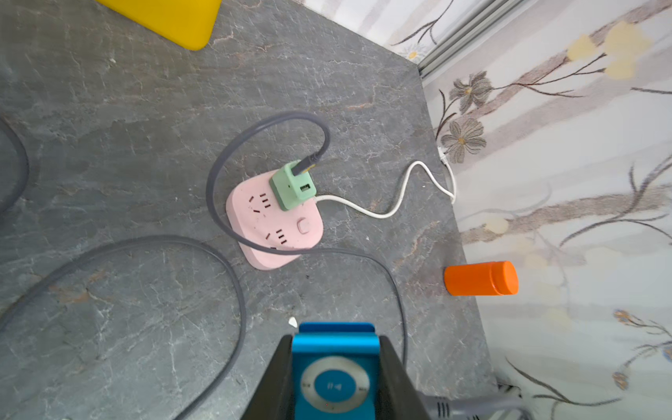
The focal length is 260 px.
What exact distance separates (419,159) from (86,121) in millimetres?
522

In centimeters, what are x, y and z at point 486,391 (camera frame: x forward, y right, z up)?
(51.5, 28.4, -32.1)

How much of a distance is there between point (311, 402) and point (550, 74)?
691 millimetres

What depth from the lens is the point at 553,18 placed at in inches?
20.12

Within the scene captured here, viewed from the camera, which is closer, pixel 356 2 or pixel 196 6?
pixel 196 6

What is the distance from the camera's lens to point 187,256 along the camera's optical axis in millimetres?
262

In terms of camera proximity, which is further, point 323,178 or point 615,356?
point 615,356

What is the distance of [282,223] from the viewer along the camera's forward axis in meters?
0.300

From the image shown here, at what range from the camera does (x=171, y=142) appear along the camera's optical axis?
27.5 cm

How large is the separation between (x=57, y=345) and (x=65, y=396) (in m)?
0.034

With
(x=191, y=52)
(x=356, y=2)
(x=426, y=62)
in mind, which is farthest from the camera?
(x=426, y=62)

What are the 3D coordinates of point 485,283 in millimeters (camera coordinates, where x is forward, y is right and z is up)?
(458, 255, -116)

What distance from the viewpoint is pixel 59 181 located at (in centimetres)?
21.7

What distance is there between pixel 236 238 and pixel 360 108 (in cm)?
32.6

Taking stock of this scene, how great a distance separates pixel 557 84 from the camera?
1.674 ft

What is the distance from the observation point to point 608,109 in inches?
18.05

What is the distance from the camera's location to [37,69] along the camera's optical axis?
22.2cm

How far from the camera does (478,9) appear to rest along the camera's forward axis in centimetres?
58.4

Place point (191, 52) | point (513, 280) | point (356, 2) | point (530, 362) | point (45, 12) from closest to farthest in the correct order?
1. point (45, 12)
2. point (191, 52)
3. point (513, 280)
4. point (356, 2)
5. point (530, 362)

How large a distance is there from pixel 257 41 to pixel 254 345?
0.373 metres

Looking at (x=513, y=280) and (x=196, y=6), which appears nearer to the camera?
(x=196, y=6)

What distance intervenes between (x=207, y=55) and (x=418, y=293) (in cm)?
45.6

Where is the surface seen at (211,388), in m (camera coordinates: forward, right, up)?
(0.251, -0.116, -0.156)
